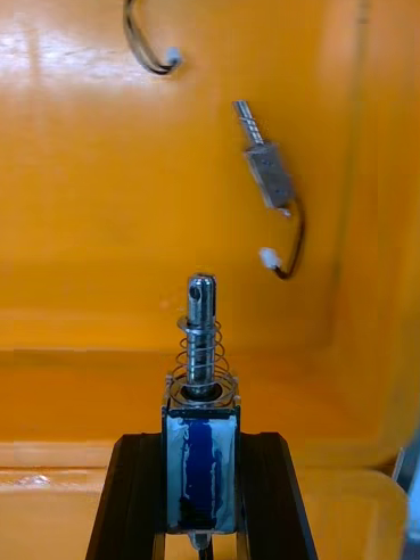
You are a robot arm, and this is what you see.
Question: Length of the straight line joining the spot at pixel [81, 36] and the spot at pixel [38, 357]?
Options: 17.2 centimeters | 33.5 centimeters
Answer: 17.2 centimeters

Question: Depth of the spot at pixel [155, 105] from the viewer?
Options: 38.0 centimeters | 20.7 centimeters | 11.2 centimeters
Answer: 20.7 centimeters

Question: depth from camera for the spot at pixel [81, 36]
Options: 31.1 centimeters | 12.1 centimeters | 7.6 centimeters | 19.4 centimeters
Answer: 19.4 centimeters

